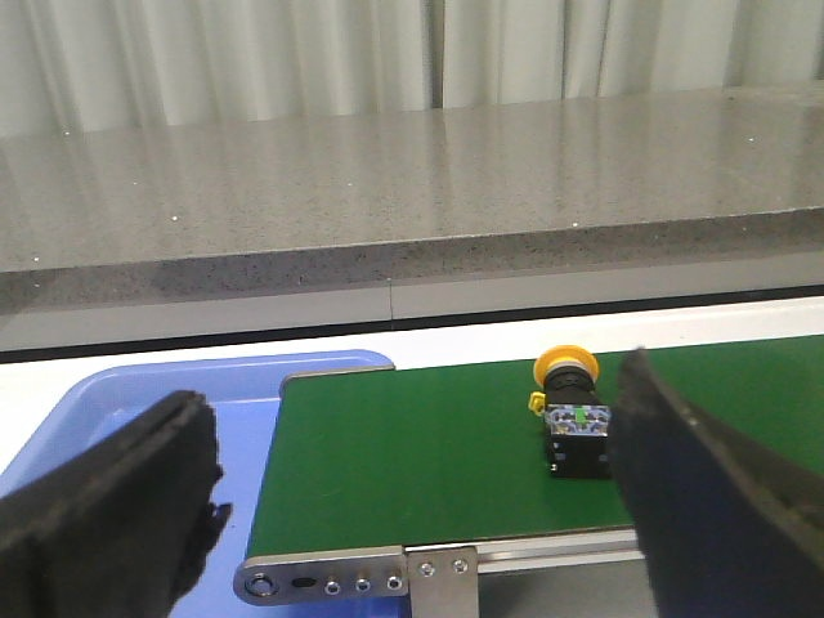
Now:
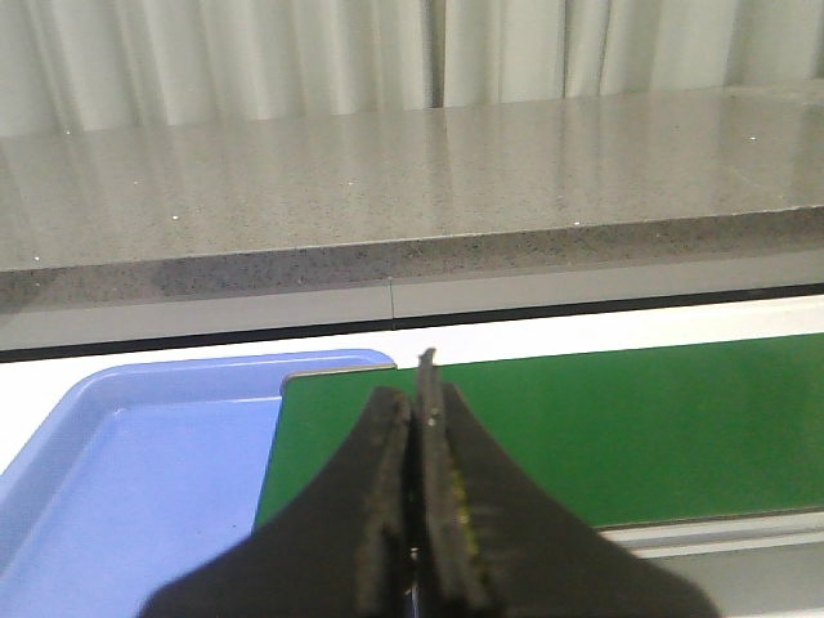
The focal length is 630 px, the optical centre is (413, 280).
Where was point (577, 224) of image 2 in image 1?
[575, 225]
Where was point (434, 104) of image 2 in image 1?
[434, 105]
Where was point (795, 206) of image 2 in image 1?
[792, 208]
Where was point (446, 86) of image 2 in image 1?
[445, 88]
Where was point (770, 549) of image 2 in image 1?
hidden
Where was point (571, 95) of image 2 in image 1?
[570, 97]
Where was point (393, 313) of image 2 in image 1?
[392, 314]
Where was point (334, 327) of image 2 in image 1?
[333, 328]
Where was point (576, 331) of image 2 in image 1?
[574, 332]
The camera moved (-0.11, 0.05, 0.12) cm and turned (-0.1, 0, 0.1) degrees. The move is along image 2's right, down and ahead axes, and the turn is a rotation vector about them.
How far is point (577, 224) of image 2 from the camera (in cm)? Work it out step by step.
In image 1: (575, 225)
Lens distortion: small
Corrected for the turn = (575, 225) rotated by (0.1, 0, -0.1) degrees = (575, 224)
Shift in x = 575 - 577 = -2 px, too small to triangulate
Depth ~ 58.9 cm
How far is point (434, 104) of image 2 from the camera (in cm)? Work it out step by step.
In image 1: (434, 105)
Lens distortion: small
Corrected for the turn = (434, 105) rotated by (0.1, 0, -0.1) degrees = (434, 104)
Shift in x = 434 - 434 = 0 px, too small to triangulate
Depth ~ 116.4 cm
